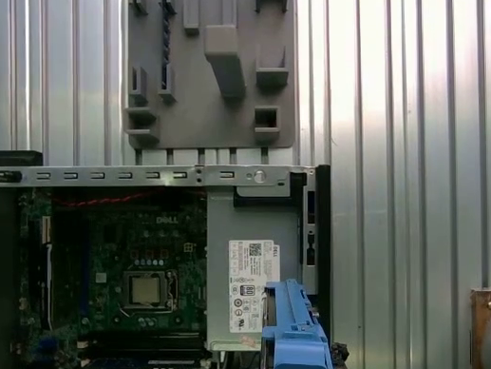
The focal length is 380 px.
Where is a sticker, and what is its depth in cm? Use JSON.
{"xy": [252, 282], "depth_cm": 31.4}
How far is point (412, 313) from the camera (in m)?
0.472
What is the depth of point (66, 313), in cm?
40.9
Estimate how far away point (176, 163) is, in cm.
47.2
